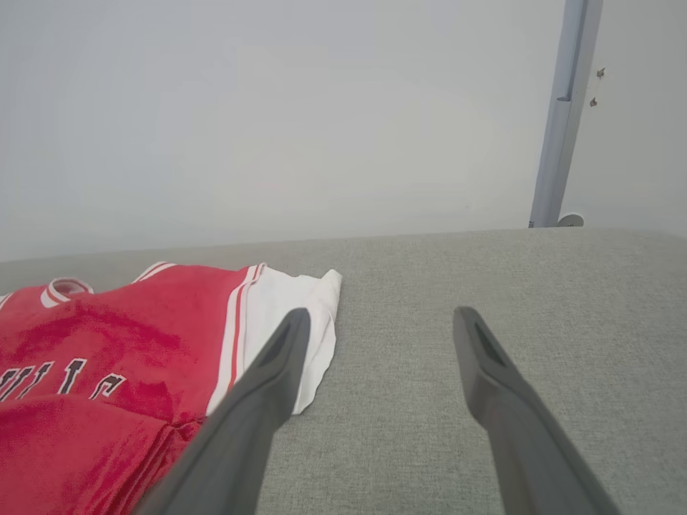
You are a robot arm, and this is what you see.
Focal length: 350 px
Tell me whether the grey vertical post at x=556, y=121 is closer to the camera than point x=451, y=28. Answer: no
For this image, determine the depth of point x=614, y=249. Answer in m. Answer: roughly 0.309 meters
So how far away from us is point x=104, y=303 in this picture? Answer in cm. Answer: roughly 30.3 centimeters
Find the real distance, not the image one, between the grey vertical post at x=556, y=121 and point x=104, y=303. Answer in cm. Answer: roughly 55.8 centimeters
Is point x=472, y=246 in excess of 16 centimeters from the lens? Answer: yes
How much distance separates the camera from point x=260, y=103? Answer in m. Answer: roughly 0.457 meters
